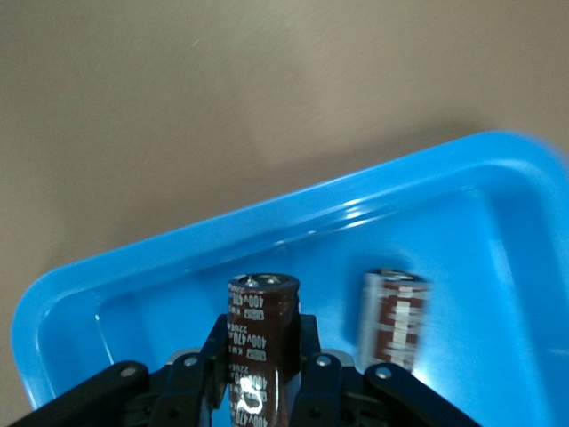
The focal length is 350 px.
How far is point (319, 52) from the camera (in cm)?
17.3
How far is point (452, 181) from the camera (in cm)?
14.9
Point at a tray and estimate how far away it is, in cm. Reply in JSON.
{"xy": [467, 213], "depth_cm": 17.1}
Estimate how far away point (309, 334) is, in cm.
14.2
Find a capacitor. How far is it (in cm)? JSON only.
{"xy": [263, 318], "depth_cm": 12.7}
